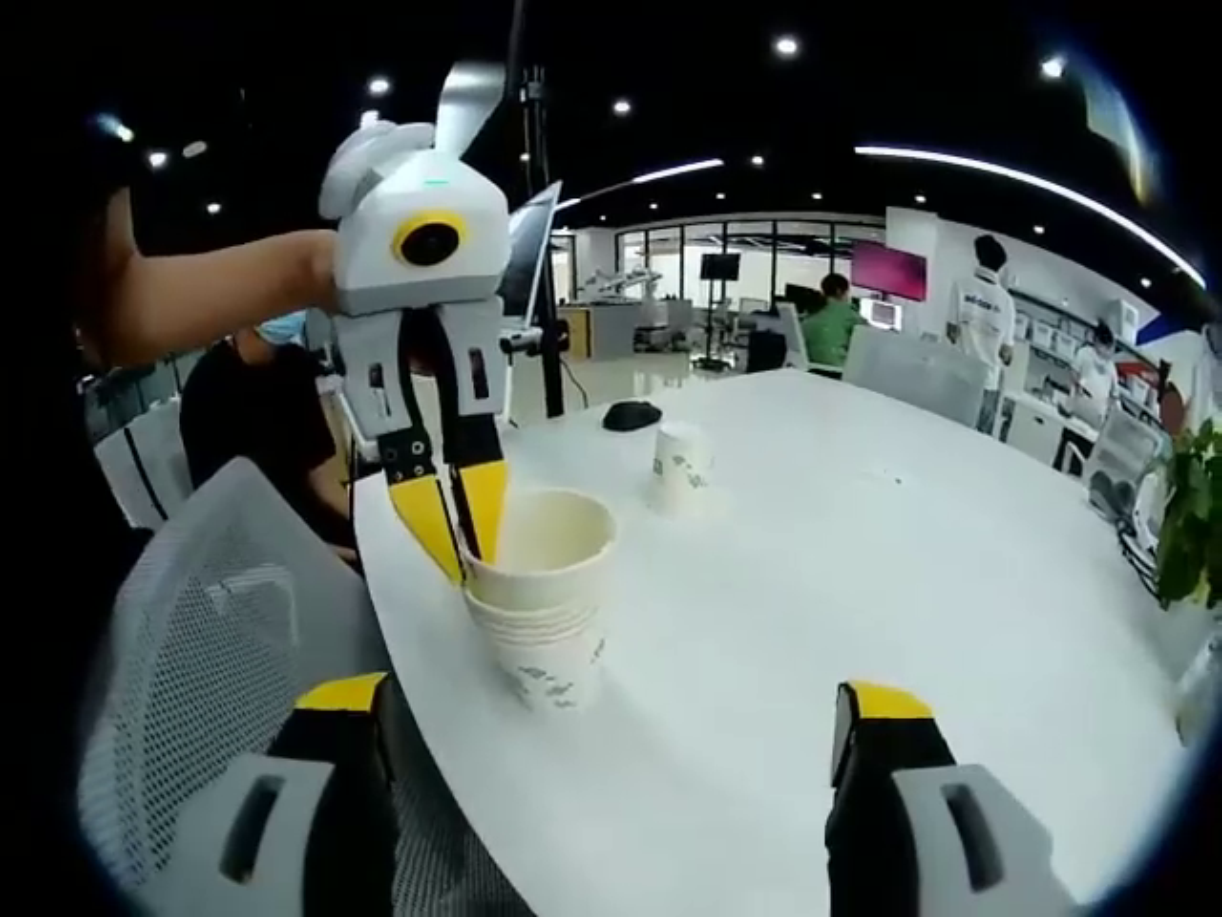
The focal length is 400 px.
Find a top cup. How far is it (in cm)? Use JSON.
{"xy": [558, 533], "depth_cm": 20.7}
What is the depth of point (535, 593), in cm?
15.1
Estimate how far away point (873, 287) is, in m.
2.11
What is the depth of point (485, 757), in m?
0.18
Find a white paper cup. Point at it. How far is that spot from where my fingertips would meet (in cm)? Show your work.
Where the fingertips would meet: pixel (646, 656), depth ≈ 12.8 cm
White paper cup: pixel (684, 453), depth ≈ 37.6 cm
Ahead = object depth - fingertip depth = 37.6 - 12.8 = 24.8 cm
Right of the fingertips ≈ 5.6 cm
Down from the fingertips ≈ -9.1 cm
Distance = √(ahead² + right² + down²) = √(24.8² + 5.6² + (-9.1)²) = 27.0 cm
